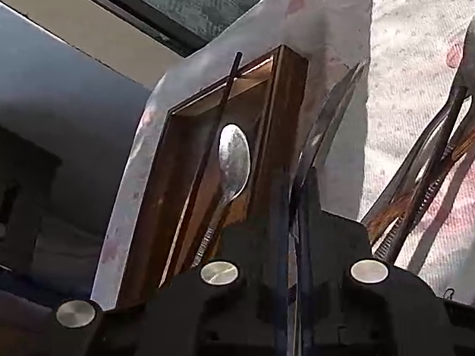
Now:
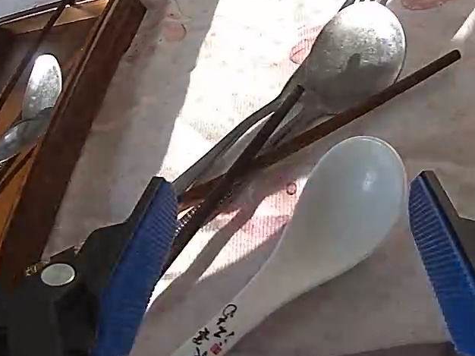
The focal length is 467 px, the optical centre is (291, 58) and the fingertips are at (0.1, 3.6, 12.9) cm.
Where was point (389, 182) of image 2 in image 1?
out of view
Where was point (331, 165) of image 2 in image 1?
out of view
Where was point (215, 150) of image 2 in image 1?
[405, 164]
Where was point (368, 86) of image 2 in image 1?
out of view
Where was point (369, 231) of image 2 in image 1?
out of view
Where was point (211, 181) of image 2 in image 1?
[409, 191]
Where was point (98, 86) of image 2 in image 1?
[286, 140]
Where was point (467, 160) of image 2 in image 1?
out of view
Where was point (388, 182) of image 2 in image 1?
out of view
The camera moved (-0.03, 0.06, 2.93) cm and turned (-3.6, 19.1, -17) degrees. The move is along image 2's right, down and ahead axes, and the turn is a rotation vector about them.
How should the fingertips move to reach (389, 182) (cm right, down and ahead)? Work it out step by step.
Same point in image 1: out of view, so can't triangulate
Depth: about 15.5 cm
Right of the camera: about 3.4 cm
Down from the camera: about 4.3 cm
Offset = (right, down, depth) - fingertips = (3.4, 4.3, 15.5) - (0.1, 3.6, 12.9) = (3.3, 0.7, 2.6) cm
Between the fingers? no
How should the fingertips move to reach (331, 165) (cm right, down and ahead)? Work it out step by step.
Same point in image 1: out of view, so can't triangulate
Depth: about 16.8 cm
Right of the camera = (x - centre x) * depth / focal length = (331 - 291) * 16.8 / 467 = 1.4 cm
Down from the camera = (y - centre y) * depth / focal length = (165 - 58) * 16.8 / 467 = 3.8 cm
Offset = (right, down, depth) - fingertips = (1.4, 3.8, 16.8) - (0.1, 3.6, 12.9) = (1.3, 0.2, 3.9) cm
Between the fingers? no
